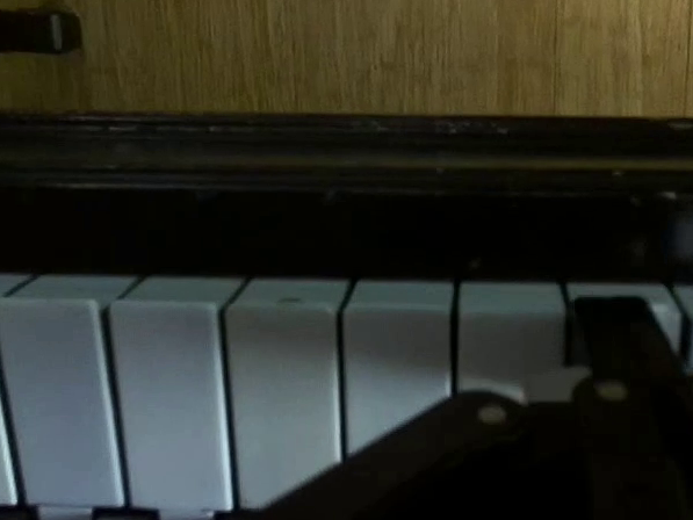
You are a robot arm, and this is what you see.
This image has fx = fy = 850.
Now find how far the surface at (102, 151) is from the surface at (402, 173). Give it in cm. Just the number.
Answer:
7.1
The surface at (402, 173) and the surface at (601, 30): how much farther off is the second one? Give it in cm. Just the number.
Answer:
66.4
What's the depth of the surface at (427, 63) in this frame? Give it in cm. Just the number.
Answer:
88.9
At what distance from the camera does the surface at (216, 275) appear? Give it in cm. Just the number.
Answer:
19.3
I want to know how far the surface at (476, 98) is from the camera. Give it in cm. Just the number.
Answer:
89.0
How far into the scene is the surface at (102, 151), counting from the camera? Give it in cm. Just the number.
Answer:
20.7
